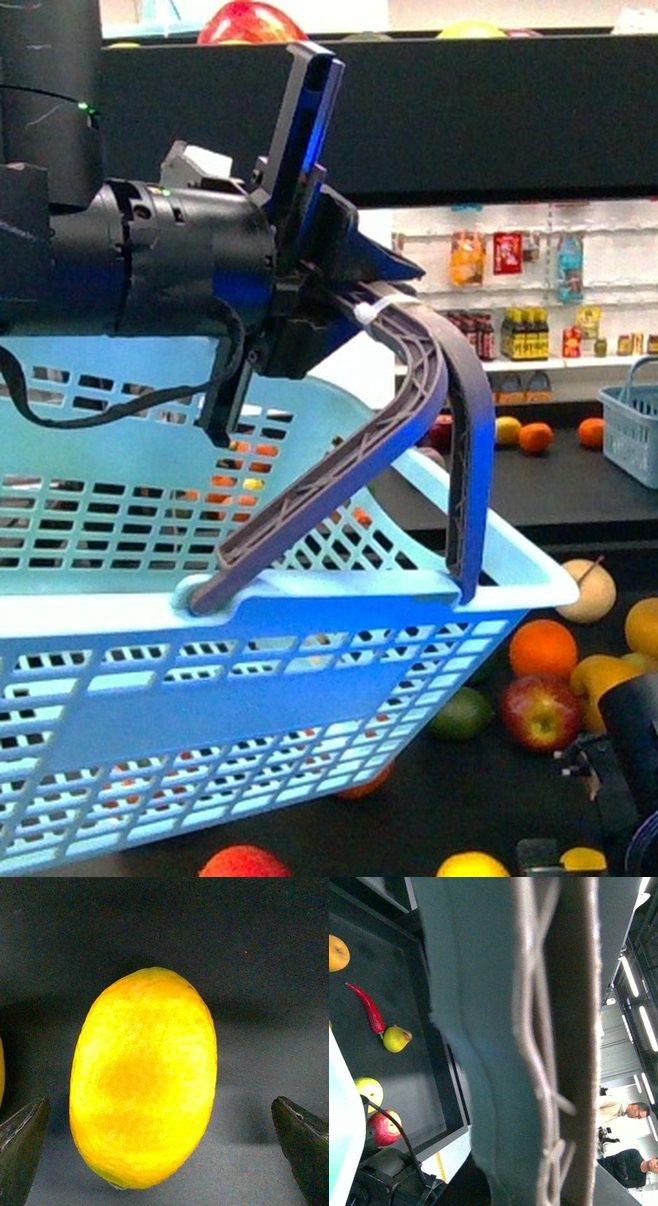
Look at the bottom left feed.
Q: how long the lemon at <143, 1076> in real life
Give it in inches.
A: I'd put the lemon at <143, 1076> at 3 inches.
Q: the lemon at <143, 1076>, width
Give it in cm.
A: Probably around 5 centimeters.
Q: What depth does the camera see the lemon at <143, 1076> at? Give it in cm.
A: Its depth is about 8 centimeters.
